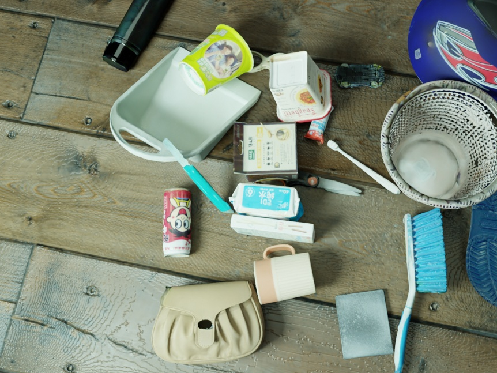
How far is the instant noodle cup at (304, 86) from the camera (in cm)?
105.1
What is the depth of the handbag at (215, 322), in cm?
98.2
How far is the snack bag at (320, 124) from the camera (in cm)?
109.9
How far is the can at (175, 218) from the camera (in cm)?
105.0
